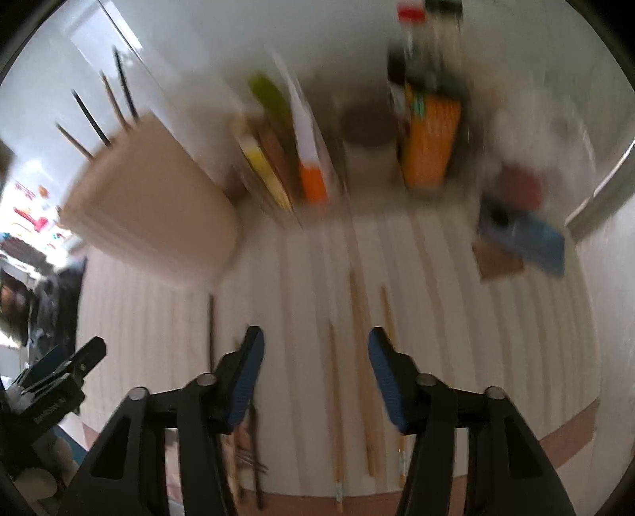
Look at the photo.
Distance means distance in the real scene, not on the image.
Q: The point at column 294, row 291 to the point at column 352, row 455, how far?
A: The distance is about 215 mm.
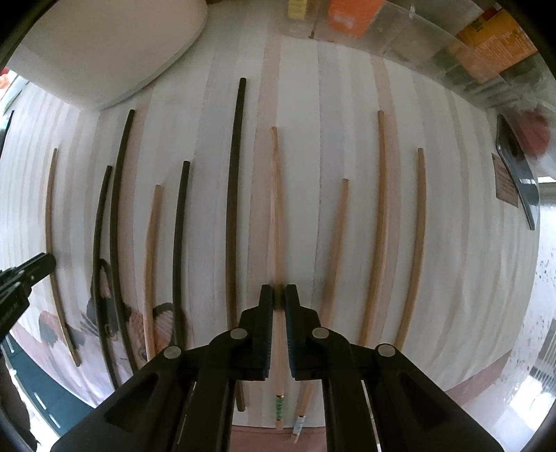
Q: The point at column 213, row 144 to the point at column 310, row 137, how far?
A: The distance is about 56 mm.
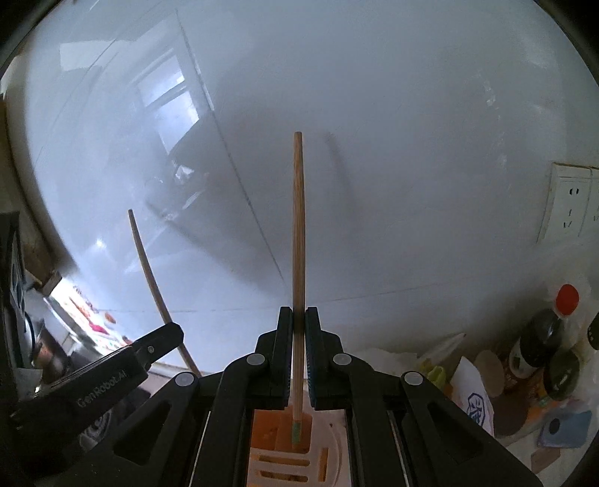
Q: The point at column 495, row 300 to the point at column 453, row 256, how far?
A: The distance is about 112 mm.
